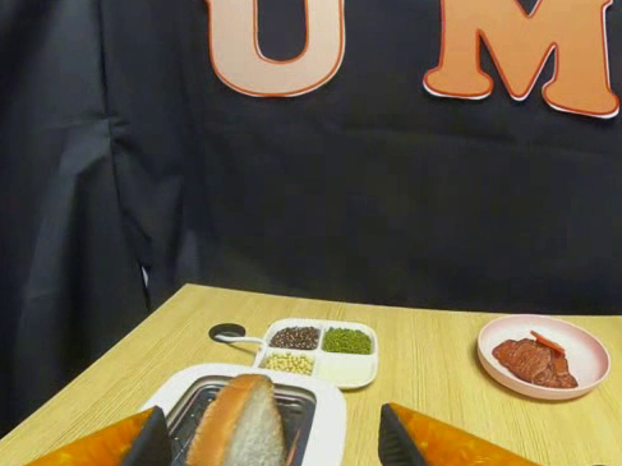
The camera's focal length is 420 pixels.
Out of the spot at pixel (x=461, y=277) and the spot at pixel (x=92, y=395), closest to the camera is the spot at pixel (x=92, y=395).
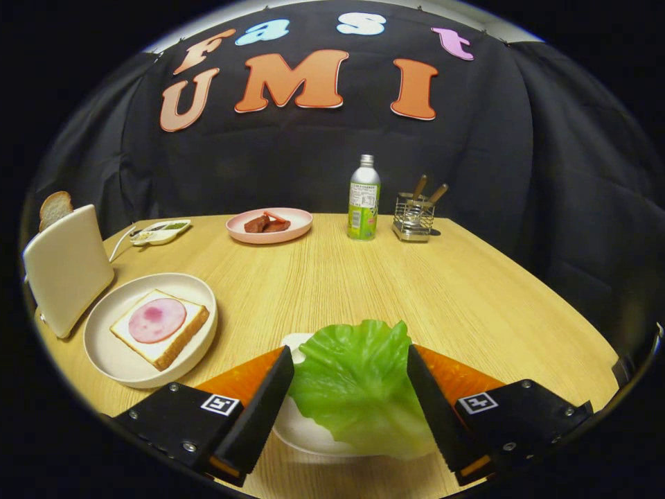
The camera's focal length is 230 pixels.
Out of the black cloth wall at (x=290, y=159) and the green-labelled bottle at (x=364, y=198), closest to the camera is the green-labelled bottle.
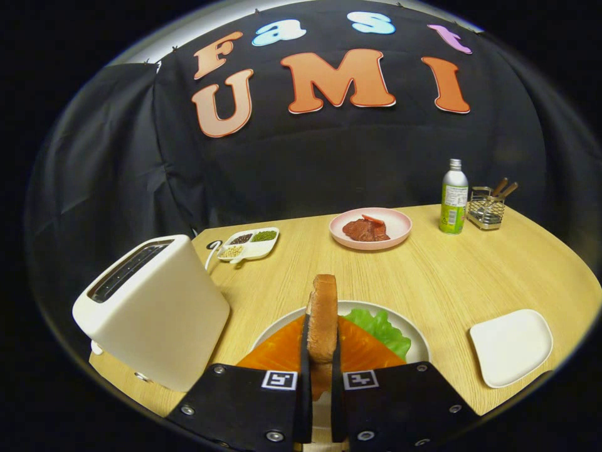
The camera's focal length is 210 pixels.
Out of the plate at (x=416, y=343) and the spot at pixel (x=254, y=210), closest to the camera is the plate at (x=416, y=343).
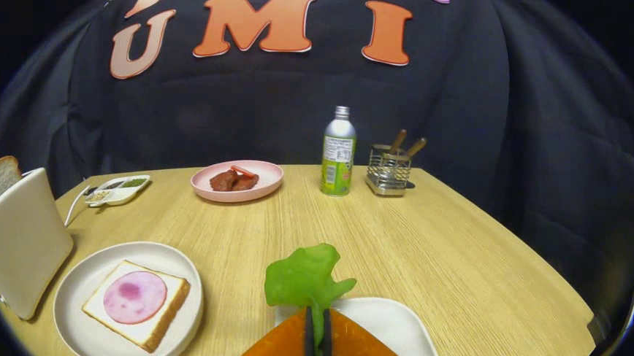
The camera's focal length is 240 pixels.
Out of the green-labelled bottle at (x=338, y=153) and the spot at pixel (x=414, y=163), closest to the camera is the green-labelled bottle at (x=338, y=153).
